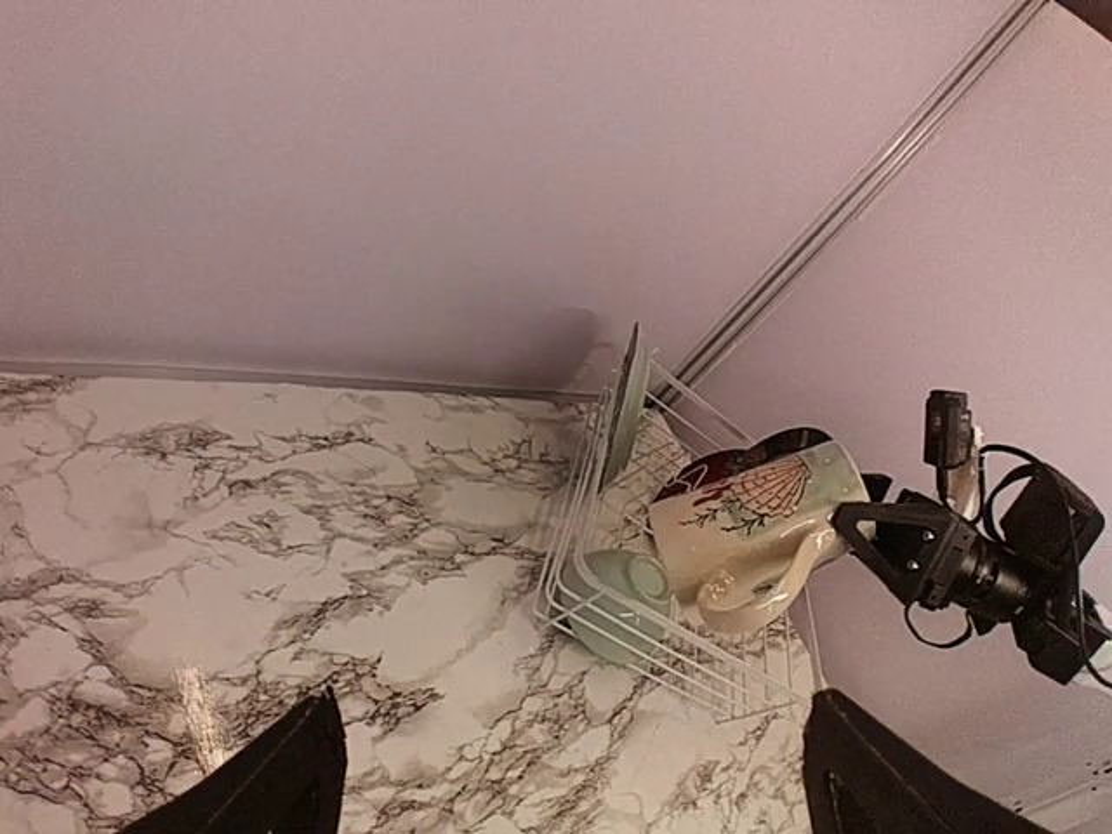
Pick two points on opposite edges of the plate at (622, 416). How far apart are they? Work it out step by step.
Actual span ≈ 15.3 cm
Edges: (609, 484), (641, 337)
Apparent span = √((641 - 609)² + (484 - 337)²) = 150 px
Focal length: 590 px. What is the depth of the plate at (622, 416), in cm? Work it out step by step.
Distance from the camera = focal length · actual span / apparent span = 590 · 15.3 / 150 = 60.2 cm
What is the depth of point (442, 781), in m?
0.36
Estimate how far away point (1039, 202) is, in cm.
57.0
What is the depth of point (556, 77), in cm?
42.8
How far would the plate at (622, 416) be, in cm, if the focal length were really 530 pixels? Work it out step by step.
Distance from the camera = focal length · actual span / apparent span = 530 · 15.3 / 150 = 54.1 cm
